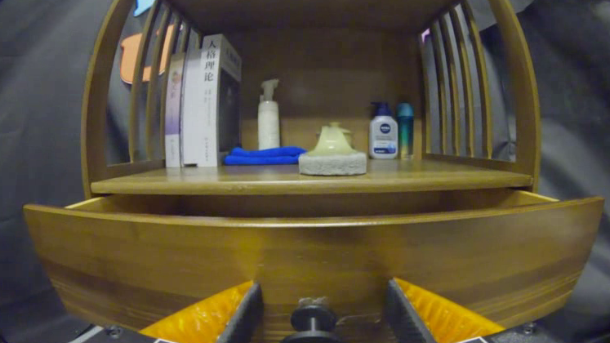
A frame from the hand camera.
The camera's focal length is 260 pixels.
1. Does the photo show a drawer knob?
yes
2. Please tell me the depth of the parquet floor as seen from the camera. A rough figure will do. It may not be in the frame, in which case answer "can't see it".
can't see it
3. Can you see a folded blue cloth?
yes
